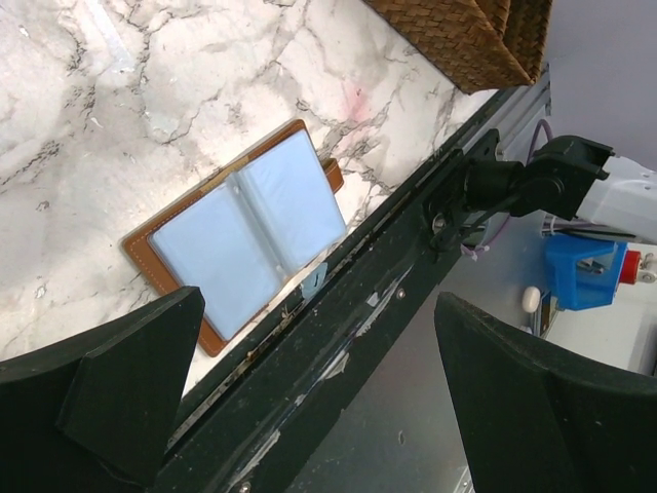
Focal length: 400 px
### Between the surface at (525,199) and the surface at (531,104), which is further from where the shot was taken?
surface at (531,104)

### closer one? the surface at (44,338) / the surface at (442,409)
surface at (44,338)

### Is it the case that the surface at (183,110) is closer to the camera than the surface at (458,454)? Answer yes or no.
yes

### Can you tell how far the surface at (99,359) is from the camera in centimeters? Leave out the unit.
8.5

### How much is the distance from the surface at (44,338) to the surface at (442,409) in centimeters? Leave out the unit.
51.4

